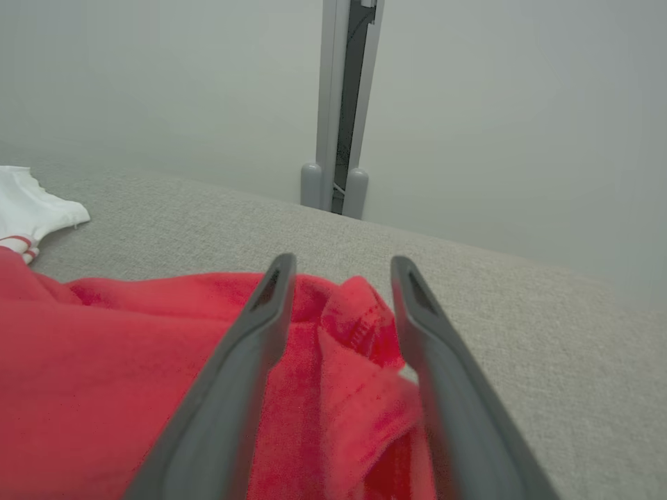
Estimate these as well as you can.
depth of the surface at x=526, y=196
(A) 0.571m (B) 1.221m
A
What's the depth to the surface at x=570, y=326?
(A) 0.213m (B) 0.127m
A
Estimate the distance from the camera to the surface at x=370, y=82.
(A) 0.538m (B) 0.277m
A
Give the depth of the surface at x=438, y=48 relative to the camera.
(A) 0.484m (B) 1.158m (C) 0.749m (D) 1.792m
A
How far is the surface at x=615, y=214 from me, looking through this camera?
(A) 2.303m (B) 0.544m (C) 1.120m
B
